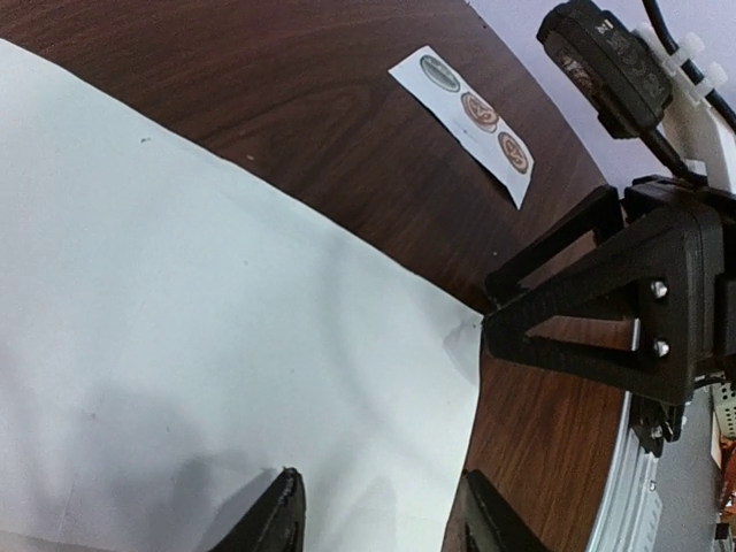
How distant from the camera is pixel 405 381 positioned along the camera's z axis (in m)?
0.140

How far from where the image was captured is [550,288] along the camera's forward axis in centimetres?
11.8

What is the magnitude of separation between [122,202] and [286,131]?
7.1 cm

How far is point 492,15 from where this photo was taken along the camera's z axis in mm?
332

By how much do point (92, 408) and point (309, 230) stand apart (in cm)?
9.3

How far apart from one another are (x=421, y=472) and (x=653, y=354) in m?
0.092

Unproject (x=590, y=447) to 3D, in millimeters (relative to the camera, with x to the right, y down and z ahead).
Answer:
(132, 100, 203)

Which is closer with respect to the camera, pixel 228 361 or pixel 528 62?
pixel 228 361

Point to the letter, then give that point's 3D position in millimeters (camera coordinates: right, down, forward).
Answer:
(207, 322), at (-51, 10, 107)

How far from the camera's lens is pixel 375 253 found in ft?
0.494

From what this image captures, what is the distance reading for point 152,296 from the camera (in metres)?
0.099

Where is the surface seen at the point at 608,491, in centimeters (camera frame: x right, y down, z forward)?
(15.5, 13.7, 20.4)

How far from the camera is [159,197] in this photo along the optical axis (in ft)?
0.354

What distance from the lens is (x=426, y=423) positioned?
14.0 centimetres

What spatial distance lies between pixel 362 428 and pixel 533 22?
42.3 centimetres

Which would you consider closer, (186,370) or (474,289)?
(186,370)

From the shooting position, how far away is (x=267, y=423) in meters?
0.108

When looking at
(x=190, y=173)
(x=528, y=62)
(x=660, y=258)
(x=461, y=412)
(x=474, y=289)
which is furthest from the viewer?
(x=528, y=62)
